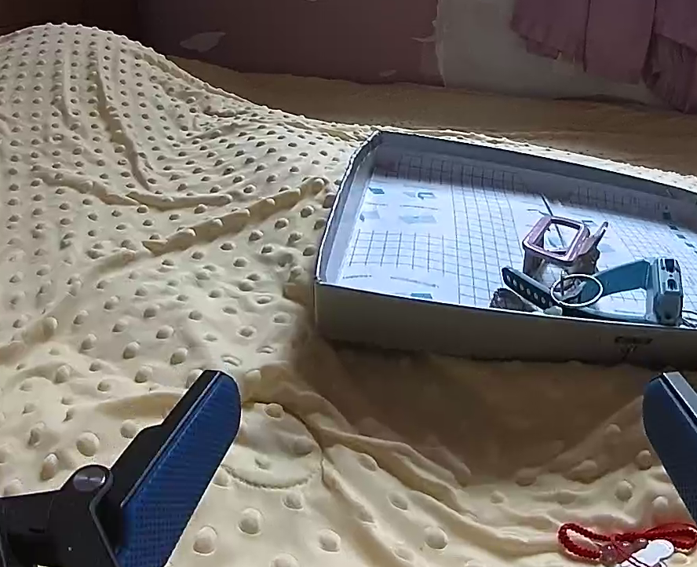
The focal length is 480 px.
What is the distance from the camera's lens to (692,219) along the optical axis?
1.307ft

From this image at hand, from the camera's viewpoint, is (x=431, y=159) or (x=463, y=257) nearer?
(x=463, y=257)

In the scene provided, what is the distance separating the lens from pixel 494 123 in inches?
36.88

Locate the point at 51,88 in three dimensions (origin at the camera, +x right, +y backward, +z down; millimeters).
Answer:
(-331, -418, -193)

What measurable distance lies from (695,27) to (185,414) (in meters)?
1.352

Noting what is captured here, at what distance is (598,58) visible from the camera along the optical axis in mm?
965

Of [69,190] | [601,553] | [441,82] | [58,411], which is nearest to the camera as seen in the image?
[601,553]

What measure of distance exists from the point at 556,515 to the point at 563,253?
166 millimetres

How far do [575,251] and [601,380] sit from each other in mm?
91

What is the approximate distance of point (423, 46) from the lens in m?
1.106

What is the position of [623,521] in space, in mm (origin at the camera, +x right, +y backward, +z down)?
(114, -169, 109)

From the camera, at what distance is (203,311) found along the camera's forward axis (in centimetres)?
26.6

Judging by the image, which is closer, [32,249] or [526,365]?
[526,365]

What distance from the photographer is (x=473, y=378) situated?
23.5 centimetres

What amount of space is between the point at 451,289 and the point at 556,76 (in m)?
1.053

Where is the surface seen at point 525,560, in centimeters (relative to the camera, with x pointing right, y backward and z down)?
(6.3, -15.9, 11.1)

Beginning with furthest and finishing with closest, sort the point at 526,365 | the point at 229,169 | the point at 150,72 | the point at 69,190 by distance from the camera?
the point at 150,72 > the point at 229,169 > the point at 69,190 > the point at 526,365

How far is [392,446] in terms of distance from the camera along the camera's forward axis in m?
0.203

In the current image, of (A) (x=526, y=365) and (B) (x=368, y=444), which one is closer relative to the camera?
(B) (x=368, y=444)

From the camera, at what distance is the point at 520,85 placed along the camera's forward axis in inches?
43.45

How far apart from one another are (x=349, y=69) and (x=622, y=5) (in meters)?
0.716

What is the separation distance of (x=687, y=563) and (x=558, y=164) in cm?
37.0

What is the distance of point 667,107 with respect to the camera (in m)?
1.031
